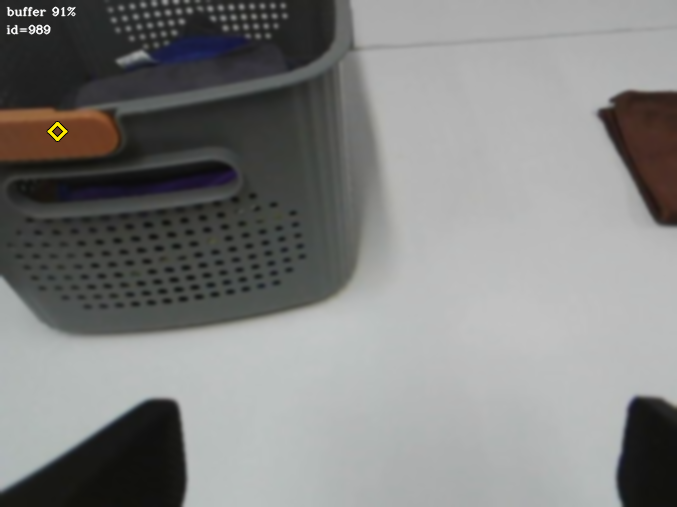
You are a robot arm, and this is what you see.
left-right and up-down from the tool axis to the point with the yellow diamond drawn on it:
Left 0.15 m, up 0.03 m
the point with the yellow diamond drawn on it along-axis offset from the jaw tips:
0.19 m
